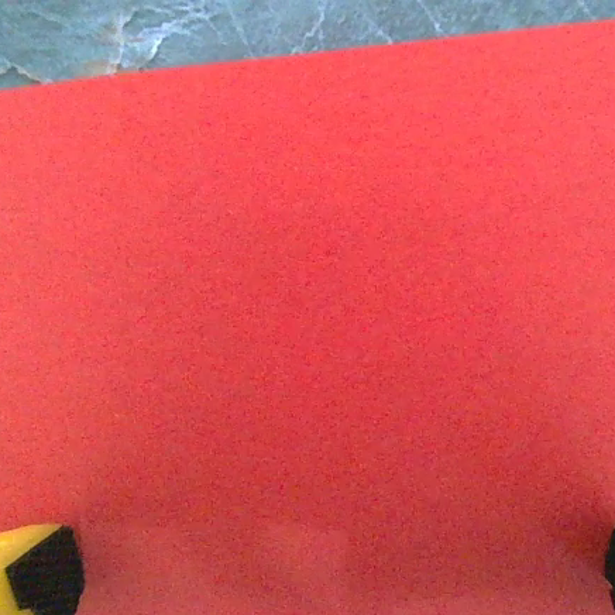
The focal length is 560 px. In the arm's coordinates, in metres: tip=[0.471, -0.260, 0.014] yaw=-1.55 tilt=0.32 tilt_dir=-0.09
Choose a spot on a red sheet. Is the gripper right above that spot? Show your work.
Red sheet: at (343, 335)
Where the gripper would land: (345, 545)
Offset right in the picture ≈ 0.000 m
Offset up in the picture ≈ 0.037 m
Picture right, in the arm's axes = (cos(yaw), sin(yaw)) = (cos(-1.55), sin(-1.55)) = (0.021, -1.000)
Picture up, in the arm's axes = (-sin(yaw), cos(yaw)) = (1.000, 0.021)
Move = offset right * picture right + offset up * picture up = 0.000 * (0.021, -1.000) + 0.037 * (1.000, 0.021) = (0.037, 0.001) m
Goal = tip + move = (0.471, -0.260) + (0.037, 0.001) = (0.508, -0.259) m
Distance to move = sqrt(0.037^2 + 0.001^2) = 0.037 m
Lined up (within 0.02 m)? 0.037 >= 0.02, so no
